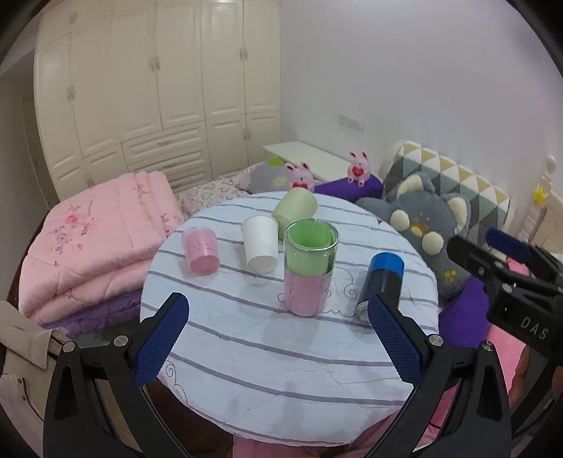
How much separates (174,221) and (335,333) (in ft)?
2.951

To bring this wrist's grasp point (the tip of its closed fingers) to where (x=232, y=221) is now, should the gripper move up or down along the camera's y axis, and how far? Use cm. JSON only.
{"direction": "up", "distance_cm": 5.9}

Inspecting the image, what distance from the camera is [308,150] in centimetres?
171.4

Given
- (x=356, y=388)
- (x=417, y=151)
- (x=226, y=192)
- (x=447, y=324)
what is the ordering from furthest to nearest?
(x=226, y=192), (x=417, y=151), (x=447, y=324), (x=356, y=388)

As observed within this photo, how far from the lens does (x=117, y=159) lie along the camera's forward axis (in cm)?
143.5

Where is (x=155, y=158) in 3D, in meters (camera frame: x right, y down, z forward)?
(-1.083, -0.654, 1.633)

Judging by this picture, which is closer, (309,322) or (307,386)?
(307,386)

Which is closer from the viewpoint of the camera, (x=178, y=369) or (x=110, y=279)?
(x=178, y=369)

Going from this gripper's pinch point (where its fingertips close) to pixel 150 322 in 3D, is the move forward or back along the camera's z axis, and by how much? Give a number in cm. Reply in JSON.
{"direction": "back", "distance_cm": 5.3}

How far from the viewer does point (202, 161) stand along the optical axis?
6.235 feet

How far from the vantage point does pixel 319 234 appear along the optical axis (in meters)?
0.275

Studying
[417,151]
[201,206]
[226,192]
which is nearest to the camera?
[417,151]

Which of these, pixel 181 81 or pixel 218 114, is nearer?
pixel 181 81

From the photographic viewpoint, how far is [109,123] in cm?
122.6

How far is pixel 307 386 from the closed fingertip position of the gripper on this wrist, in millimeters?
183

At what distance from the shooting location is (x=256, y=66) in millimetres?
1605

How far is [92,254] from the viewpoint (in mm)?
607

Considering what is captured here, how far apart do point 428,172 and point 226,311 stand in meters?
1.026

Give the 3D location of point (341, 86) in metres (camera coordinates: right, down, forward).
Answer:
(0.467, -1.051, 1.259)

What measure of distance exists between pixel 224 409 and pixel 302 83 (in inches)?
81.62

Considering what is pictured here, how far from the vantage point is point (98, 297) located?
612 millimetres

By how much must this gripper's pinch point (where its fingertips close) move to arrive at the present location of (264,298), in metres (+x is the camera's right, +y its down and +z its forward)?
(-0.019, 0.071, 0.204)

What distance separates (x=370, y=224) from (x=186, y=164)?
71.61 inches

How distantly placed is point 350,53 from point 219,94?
1.172 metres

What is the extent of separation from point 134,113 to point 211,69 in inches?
29.86

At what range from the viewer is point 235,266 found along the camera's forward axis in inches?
15.24

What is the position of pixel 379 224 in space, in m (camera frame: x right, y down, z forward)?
(0.251, -0.018, 0.487)
